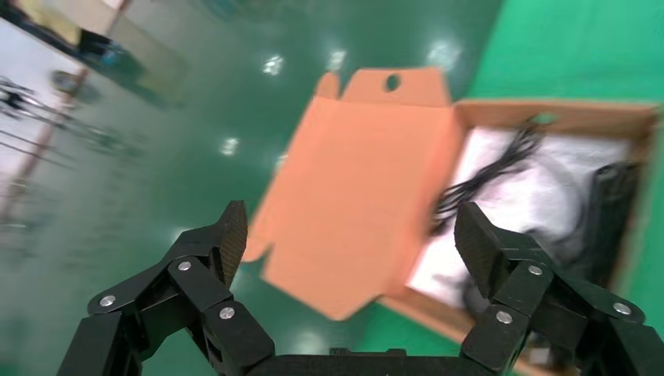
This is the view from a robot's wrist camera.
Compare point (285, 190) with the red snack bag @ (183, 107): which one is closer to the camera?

I can't spot any red snack bag.

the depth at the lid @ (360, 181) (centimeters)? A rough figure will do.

The camera is 42 cm from the lid @ (360, 181).

